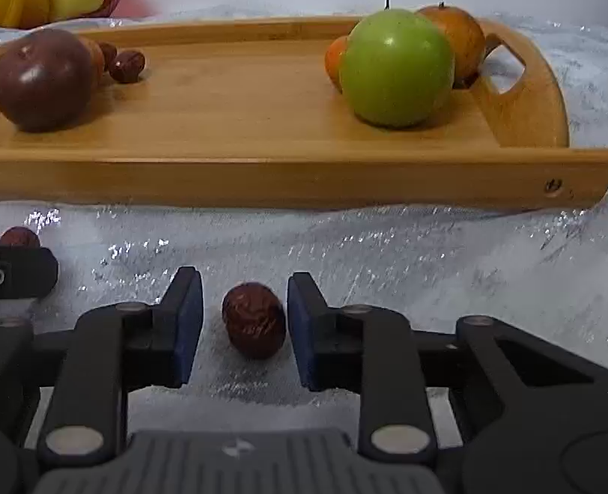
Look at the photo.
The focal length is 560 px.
<question>the surface at (543, 304) further from lens than the surface at (238, 134)
a: Yes b: No</question>
<answer>b: No</answer>
<question>The surface at (578, 84) is how far from the camera?
a: 90 cm b: 35 cm c: 56 cm d: 144 cm</question>
<answer>b: 35 cm</answer>
<question>Need depth of the surface at (141, 126) from the camera.
a: 13 cm b: 29 cm c: 3 cm d: 6 cm</question>
<answer>b: 29 cm</answer>
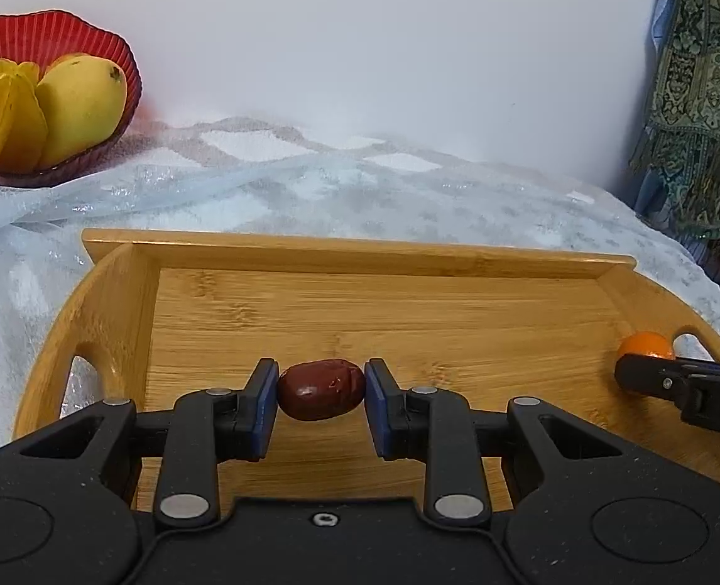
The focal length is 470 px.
<question>the surface at (309, 299) further from lens than the surface at (294, 441)
a: No b: Yes</question>
<answer>b: Yes</answer>
<question>The surface at (95, 75) is how far from the camera?
a: 295 cm b: 62 cm c: 135 cm d: 28 cm</question>
<answer>d: 28 cm</answer>
<question>Need depth of the surface at (609, 227) from the camera.
a: 22 cm b: 46 cm</question>
<answer>b: 46 cm</answer>
